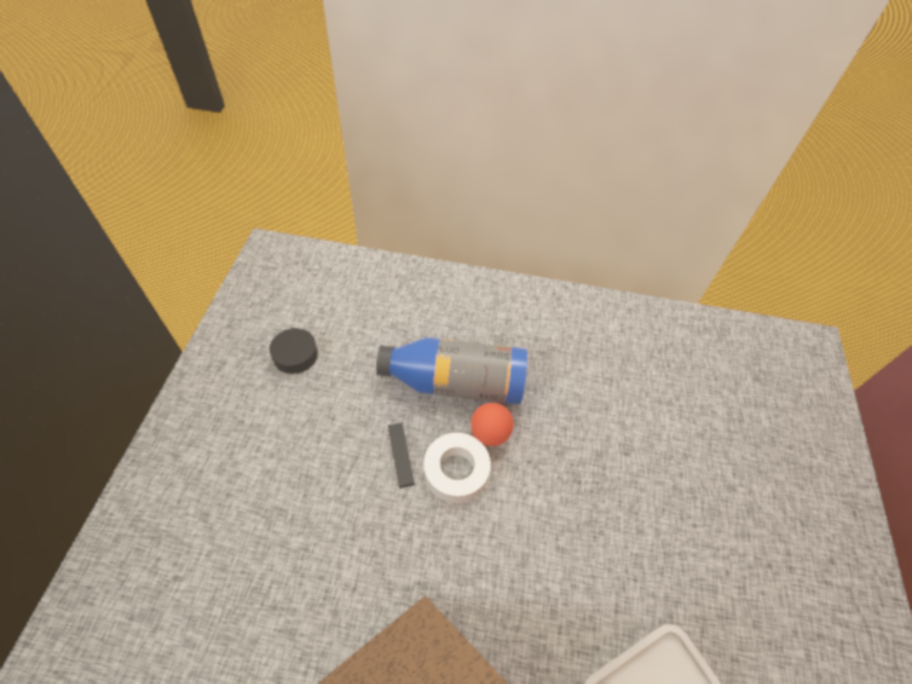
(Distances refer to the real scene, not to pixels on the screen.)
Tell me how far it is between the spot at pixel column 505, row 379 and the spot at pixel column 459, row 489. 10.7 centimetres
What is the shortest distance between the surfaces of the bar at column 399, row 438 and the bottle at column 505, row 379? 3.2 centimetres
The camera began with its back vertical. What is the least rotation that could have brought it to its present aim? 55 degrees
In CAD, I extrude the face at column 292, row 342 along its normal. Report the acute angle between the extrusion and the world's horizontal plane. 90 degrees
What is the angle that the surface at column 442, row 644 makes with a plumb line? 41 degrees
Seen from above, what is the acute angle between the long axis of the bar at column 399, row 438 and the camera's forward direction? 17 degrees
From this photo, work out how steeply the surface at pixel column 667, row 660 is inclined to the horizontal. 0 degrees
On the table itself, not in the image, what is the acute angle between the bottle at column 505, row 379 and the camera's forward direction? 87 degrees
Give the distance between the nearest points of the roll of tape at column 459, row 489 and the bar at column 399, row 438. 1.0 centimetres
